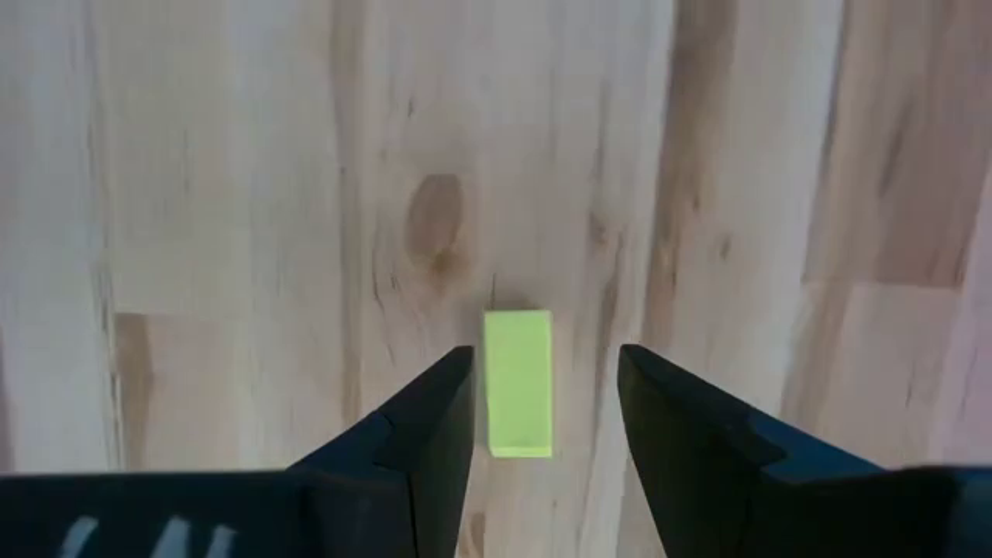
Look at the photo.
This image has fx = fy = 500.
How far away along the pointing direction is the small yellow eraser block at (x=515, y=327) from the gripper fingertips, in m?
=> 0.038 m
